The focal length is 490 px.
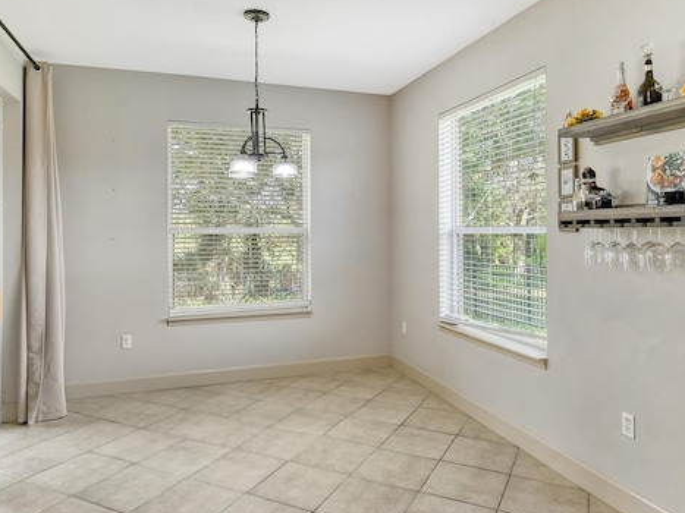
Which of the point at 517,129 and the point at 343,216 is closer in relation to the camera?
the point at 517,129

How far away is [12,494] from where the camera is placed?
2.57 metres

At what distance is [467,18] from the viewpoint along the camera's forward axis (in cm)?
308

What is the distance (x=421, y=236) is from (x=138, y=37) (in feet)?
8.82

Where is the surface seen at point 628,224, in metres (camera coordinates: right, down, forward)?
(1.28, -0.14, 2.21)

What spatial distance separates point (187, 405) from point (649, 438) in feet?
10.1

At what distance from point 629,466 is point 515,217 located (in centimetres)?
154

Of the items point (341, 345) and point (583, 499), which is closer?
point (583, 499)

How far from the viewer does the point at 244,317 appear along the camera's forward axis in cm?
445

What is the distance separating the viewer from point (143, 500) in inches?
99.5

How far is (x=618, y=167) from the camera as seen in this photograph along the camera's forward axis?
241 cm

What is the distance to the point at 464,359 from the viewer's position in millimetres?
3717

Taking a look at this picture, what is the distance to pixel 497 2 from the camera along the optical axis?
2864 millimetres

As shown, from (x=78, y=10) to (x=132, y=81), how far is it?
1.13m

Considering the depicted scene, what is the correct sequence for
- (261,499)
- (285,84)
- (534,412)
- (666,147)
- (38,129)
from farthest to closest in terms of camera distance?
(285,84) → (38,129) → (534,412) → (261,499) → (666,147)

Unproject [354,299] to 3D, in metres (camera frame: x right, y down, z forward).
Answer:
(0.11, 0.42, 4.82)

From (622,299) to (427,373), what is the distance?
2102mm

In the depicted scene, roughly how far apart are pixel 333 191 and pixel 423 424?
2.28 meters

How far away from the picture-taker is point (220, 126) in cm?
432

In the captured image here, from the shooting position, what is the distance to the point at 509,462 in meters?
2.93

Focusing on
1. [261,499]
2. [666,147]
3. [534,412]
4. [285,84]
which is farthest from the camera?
[285,84]

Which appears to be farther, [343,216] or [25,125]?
[343,216]

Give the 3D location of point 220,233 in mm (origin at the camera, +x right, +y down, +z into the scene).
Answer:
(-1091, -206, 4368)
